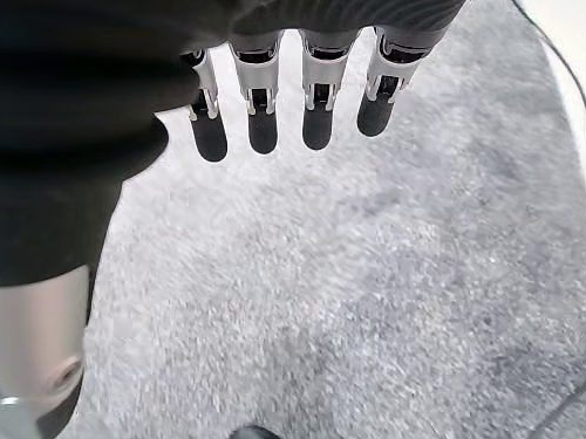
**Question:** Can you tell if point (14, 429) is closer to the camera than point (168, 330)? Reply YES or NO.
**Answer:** YES.

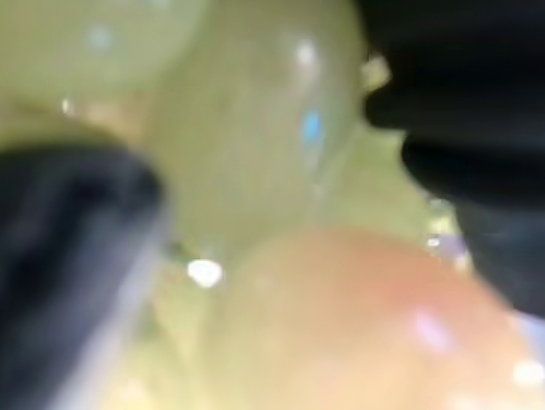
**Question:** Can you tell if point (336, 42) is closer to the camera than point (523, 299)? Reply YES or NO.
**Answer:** YES.

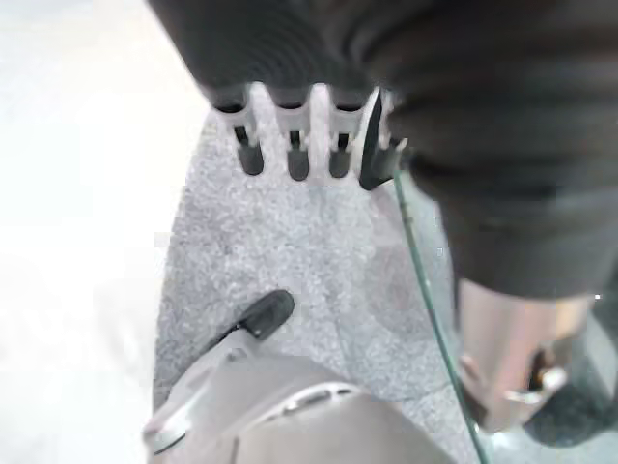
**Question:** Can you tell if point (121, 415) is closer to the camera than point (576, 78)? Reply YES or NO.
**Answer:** NO.

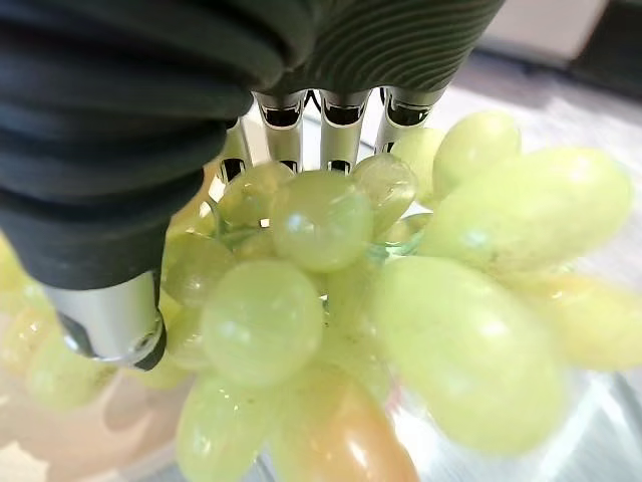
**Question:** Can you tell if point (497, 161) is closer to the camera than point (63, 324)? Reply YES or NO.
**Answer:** NO.

